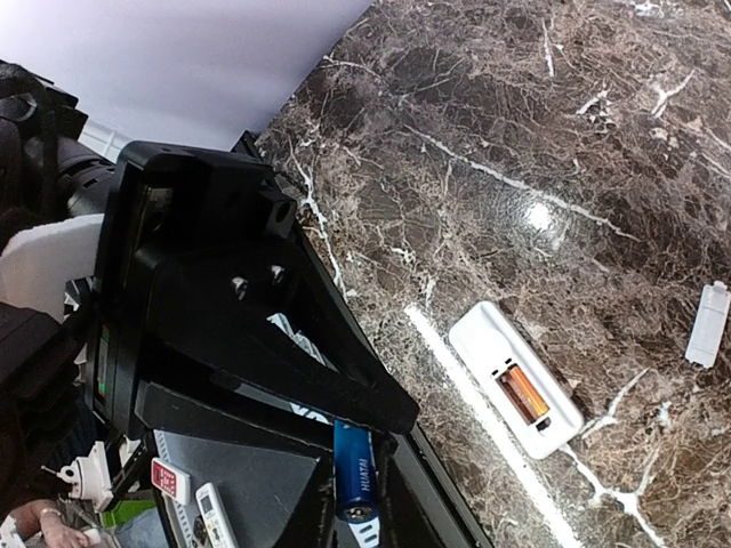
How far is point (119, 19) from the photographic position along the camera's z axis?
41.9 cm

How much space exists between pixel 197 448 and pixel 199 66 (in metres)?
0.602

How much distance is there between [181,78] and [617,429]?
2.325ft

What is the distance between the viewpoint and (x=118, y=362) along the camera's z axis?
10.1 cm

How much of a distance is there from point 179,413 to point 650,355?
0.957 ft

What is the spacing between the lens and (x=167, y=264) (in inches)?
3.51

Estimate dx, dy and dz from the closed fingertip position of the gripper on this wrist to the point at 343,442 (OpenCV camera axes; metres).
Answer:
(-0.003, -0.008, 0.003)

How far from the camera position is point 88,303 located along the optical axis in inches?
3.92

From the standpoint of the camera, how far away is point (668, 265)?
0.743 feet

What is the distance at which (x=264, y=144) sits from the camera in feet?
1.998

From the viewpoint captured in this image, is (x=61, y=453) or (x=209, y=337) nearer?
(x=209, y=337)

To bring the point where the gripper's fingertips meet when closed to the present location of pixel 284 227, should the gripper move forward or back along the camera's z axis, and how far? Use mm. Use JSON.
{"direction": "forward", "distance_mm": 48}

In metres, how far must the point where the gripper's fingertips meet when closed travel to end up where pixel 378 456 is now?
0.012

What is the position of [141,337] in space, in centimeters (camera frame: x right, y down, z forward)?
(-5.8, 1.7, 9.5)

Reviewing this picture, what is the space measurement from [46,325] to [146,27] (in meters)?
0.598

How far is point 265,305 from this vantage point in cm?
12.2

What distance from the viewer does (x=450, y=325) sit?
0.335 meters

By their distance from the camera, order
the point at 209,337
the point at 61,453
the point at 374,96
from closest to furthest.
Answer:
the point at 209,337 < the point at 374,96 < the point at 61,453

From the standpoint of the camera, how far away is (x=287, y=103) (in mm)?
599

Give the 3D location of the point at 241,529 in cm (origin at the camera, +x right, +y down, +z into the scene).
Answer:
(-15.0, 33.8, 43.0)

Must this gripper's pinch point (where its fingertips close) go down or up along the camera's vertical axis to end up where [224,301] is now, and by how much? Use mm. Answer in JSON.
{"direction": "up", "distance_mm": 45}

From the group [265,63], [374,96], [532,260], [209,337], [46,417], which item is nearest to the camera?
[46,417]

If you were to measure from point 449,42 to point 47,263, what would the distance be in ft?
1.561

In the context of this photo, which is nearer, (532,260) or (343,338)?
(343,338)

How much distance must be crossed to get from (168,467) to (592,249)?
667 mm

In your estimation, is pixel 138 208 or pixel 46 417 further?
pixel 138 208

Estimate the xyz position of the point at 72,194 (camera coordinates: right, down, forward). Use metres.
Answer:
(-0.104, -0.030, 0.116)
